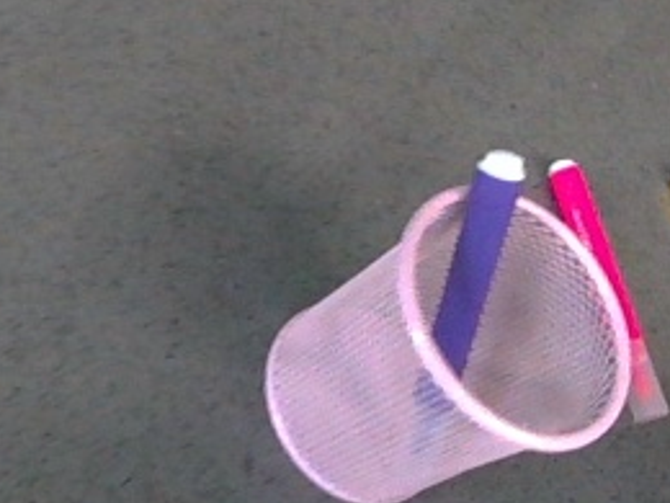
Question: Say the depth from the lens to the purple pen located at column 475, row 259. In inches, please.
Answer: Approximately 13.7in.

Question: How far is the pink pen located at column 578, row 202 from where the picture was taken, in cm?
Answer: Estimated at 52.4cm.

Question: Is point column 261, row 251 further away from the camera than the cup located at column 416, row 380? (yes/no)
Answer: yes

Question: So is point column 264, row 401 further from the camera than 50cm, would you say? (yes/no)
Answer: no

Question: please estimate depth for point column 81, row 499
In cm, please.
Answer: Around 32.9cm.

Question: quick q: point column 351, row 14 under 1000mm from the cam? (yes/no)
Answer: yes

